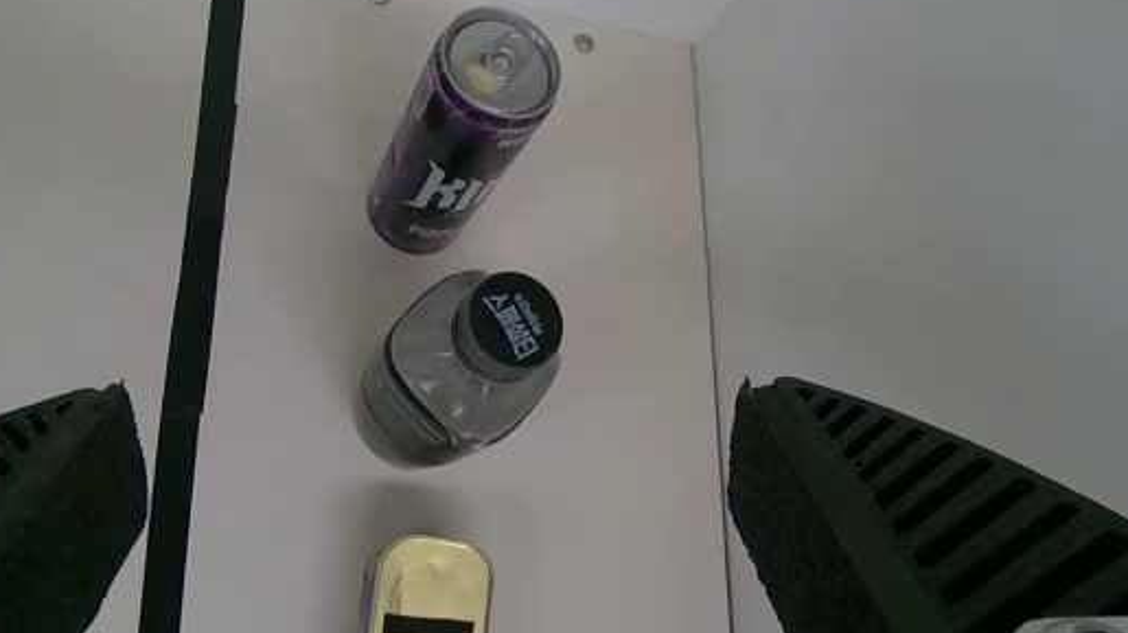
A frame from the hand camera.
distance camera the bottle at pixel x=465, y=364
Answer:
330 mm
width of the can at pixel x=489, y=79?
Answer:
52 mm
Tell me how far it is between the bottle at pixel x=465, y=364 and the can at pixel x=489, y=79.
Answer:
126 mm
Say the depth of the can at pixel x=489, y=79.
Answer:
366 mm
